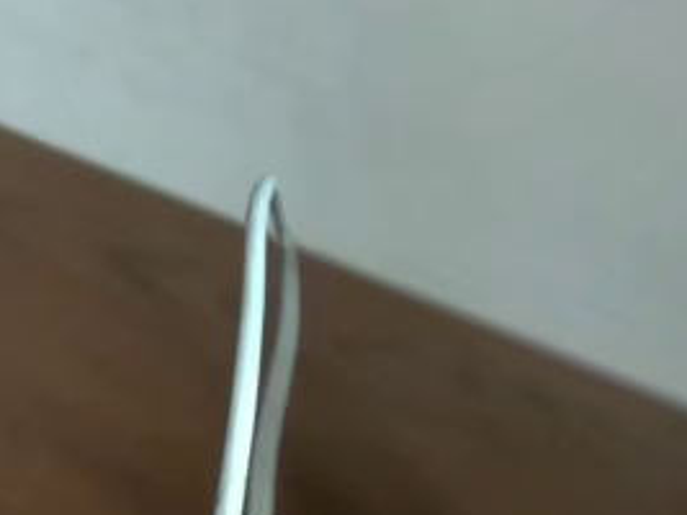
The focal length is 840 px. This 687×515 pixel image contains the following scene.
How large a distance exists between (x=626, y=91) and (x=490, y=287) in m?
0.216

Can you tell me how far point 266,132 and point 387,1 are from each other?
0.134 meters

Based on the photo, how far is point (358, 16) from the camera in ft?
2.014

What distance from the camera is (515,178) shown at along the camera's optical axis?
2.432ft

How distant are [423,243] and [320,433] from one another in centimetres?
24.2

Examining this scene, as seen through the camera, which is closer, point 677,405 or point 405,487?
point 405,487

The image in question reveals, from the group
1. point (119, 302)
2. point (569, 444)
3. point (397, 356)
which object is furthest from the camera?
point (569, 444)

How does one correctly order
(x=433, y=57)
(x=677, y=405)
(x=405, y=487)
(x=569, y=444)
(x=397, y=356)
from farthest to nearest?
(x=677, y=405) → (x=569, y=444) → (x=397, y=356) → (x=433, y=57) → (x=405, y=487)

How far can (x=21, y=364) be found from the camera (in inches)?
18.63

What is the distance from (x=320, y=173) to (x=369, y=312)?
12.9 centimetres

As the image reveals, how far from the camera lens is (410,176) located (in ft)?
2.361

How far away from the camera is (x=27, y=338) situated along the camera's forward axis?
48.7 cm

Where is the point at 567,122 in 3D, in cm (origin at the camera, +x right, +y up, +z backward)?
(17.7, 10.9, -71.3)

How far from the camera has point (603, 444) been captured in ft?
2.678

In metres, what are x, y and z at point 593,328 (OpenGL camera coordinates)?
(0.246, -0.072, -0.887)

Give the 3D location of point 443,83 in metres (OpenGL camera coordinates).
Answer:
(0.074, 0.133, -0.665)

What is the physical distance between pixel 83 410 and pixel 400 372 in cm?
29.8

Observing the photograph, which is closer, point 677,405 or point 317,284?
point 317,284

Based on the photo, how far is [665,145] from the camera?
74.9 cm

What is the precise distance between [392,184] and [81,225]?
0.875ft

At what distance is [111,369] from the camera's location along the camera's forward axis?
20.20 inches

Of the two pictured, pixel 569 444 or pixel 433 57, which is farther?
pixel 569 444

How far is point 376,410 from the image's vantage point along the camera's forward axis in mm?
647
